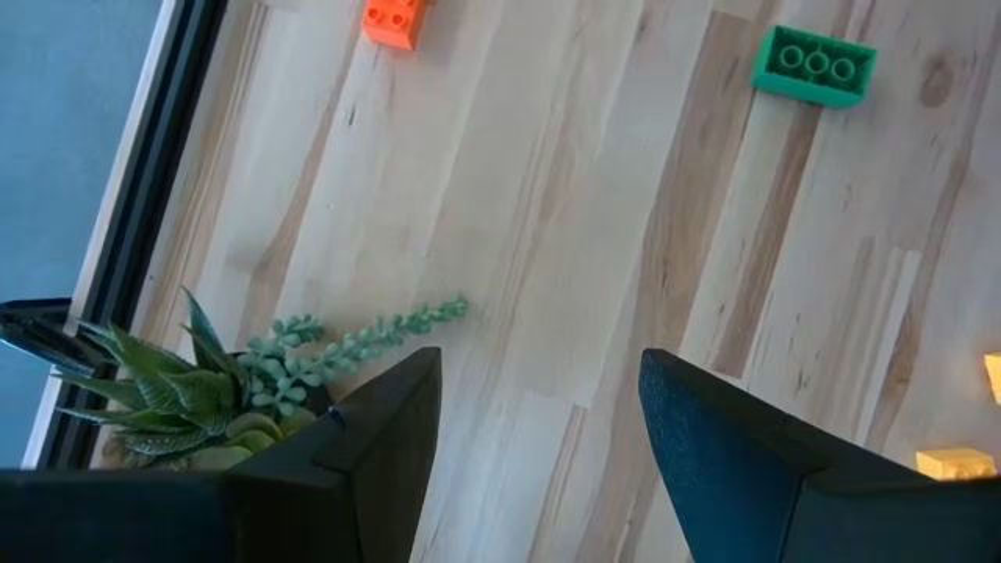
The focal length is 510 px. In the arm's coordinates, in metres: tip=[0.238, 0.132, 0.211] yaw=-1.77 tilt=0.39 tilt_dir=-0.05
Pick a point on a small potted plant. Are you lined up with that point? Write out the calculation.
Small potted plant: pixel (210, 408)
Going straight down, the gripper lands at: (541, 328)
Gap right in the image ≈ -0.164 m
Gap up in the image ≈ -0.037 m
Image right, in the arm's axes = (cos(yaw), sin(yaw)) = (cos(-1.77), sin(-1.77)) = (-0.198, -0.980)
Image up, in the arm's axes = (-sin(yaw), cos(yaw)) = (0.980, -0.198)
Move = gap right * image right + gap up * image up = -0.164 * (-0.198, -0.980) + (-0.037) * (0.980, -0.198) = (-0.004, 0.168) m
New position = tip + move = (0.238, 0.132) + (-0.004, 0.168) = (0.234, 0.300) m
Distance to move = sqrt((-0.004)^2 + 0.168^2) = 0.168 m
Lined up (within 0.02 m)? 0.168 >= 0.02, so no
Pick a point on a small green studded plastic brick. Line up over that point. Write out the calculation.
Small green studded plastic brick: pixel (810, 68)
Going straight down, the gripper lands at: (541, 328)
Gap right in the image ≈ 0.172 m
Gap up in the image ≈ 0.166 m
Image right, in the arm's axes = (cos(yaw), sin(yaw)) = (cos(-1.77), sin(-1.77)) = (-0.198, -0.980)
Image up, in the arm's axes = (-sin(yaw), cos(yaw)) = (0.980, -0.198)
Move = gap right * image right + gap up * image up = 0.172 * (-0.198, -0.980) + 0.166 * (0.980, -0.198) = (0.129, -0.201) m
New position = tip + move = (0.238, 0.132) + (0.129, -0.201) = (0.367, -0.069) m
Distance to move = sqrt(0.129^2 + (-0.201)^2) = 0.239 m
Lined up before the move (within 0.02 m)? 0.239 >= 0.02, so no
